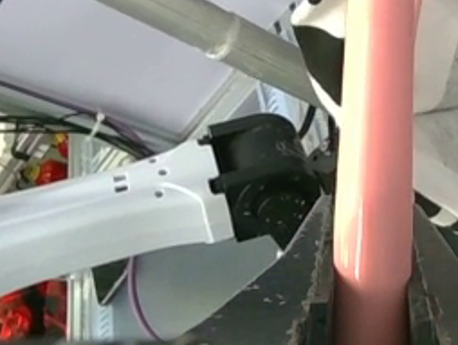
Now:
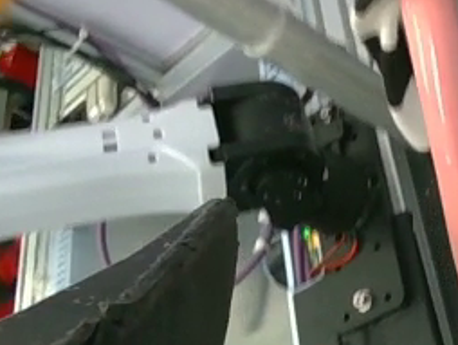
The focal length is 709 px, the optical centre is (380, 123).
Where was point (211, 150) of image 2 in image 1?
[212, 181]
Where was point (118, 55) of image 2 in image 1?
[135, 133]
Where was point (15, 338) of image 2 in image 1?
on the gripper
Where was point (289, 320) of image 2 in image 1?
out of view
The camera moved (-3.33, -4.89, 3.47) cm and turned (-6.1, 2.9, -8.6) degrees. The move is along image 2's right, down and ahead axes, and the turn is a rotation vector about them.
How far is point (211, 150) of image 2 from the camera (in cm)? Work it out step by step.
Same point in image 1: (212, 181)
Lens distortion: small
Without the rotation = (212, 181) rotated by (6.1, -2.9, 8.6) degrees = (173, 77)
Parallax in y = 77 - 150 = -73 px
Pixels from centre = 77 - 123 = -46 px
Depth = (focal length * move down - pixels from centre * move ahead) / parallax = (709 * (-4.89) - (-46) * 3.47) / (-73) = (-3467.01 - (-159.62)) / (-73) = -3307.39 / (-73) = 45.3 cm
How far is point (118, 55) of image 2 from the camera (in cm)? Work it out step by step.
Same point in image 1: (135, 133)
Lens distortion: small
Without the rotation = (135, 133) rotated by (6.1, -2.9, 8.6) degrees = (99, 16)
Parallax in y = 16 - 55 = -39 px
Pixels from centre = 16 - 123 = -107 px
Depth = (focal length * move down - pixels from centre * move ahead) / parallax = (709 * (-4.89) - (-107) * 3.47) / (-39) = (-3467.01 - (-371.29)) / (-39) = -3095.72 / (-39) = 79.4 cm
